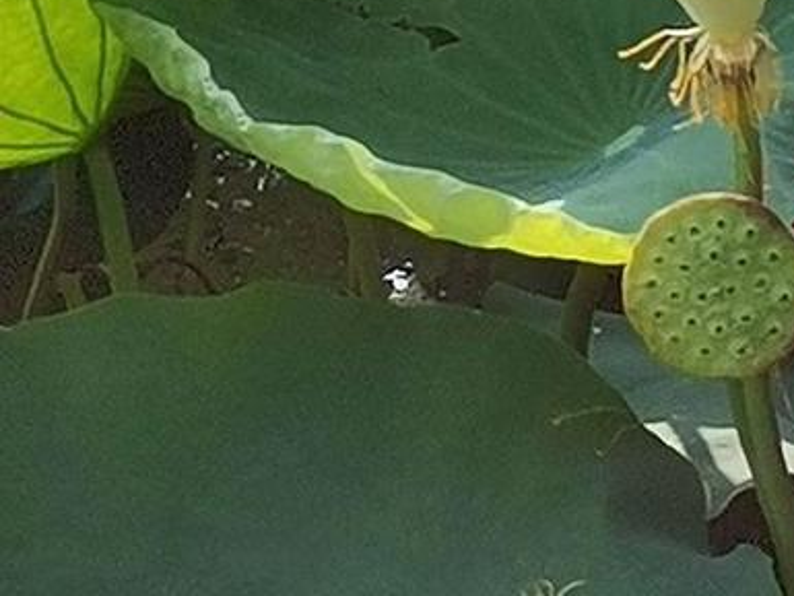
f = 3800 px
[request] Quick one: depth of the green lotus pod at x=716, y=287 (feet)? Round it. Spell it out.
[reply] five feet
